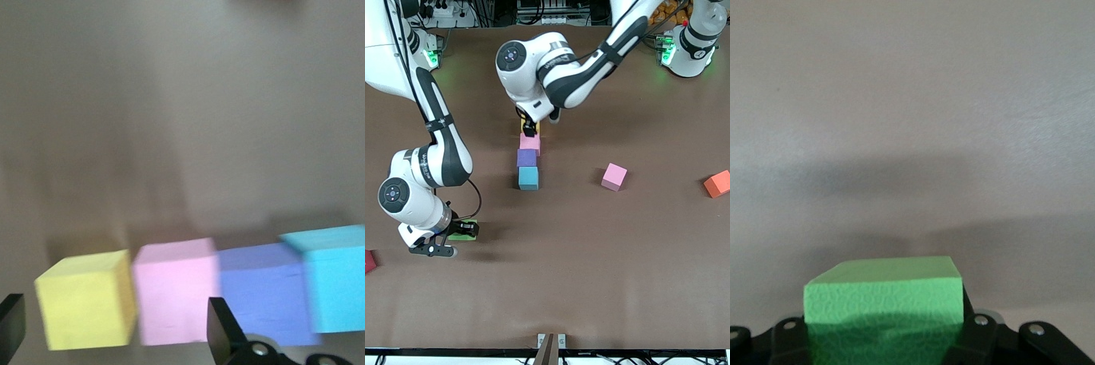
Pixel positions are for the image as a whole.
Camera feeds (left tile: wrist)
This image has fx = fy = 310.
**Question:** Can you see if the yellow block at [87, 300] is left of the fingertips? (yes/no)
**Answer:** Yes.

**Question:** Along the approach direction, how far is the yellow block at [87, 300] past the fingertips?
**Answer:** 0.060 meters.

